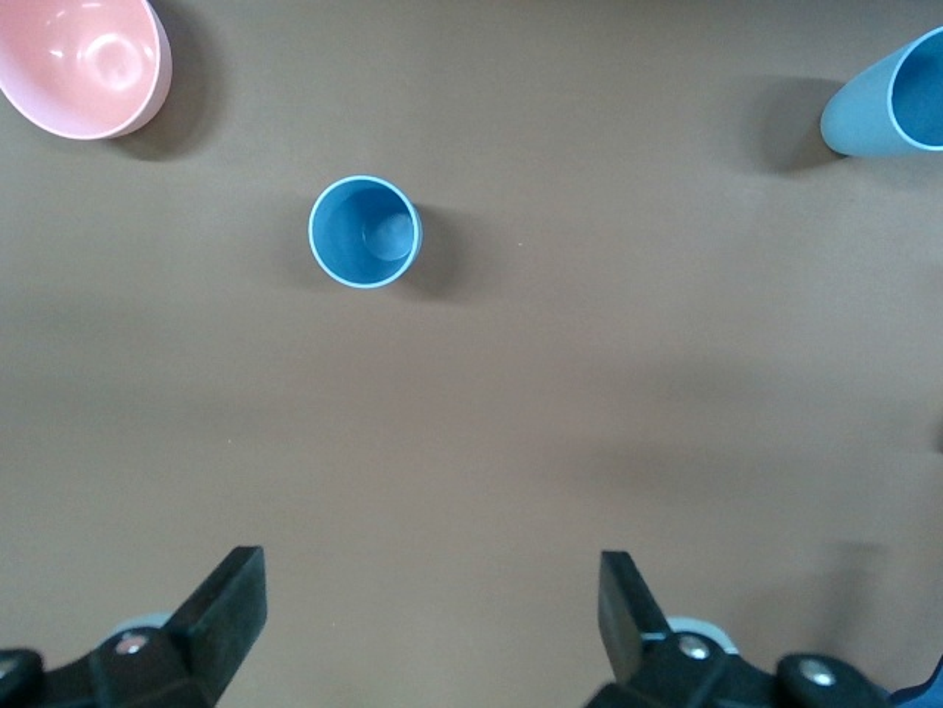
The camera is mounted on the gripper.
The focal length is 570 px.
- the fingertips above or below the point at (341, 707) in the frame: above
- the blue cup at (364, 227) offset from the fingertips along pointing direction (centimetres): 35.9
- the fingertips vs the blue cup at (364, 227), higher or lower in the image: lower
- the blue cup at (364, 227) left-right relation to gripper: left
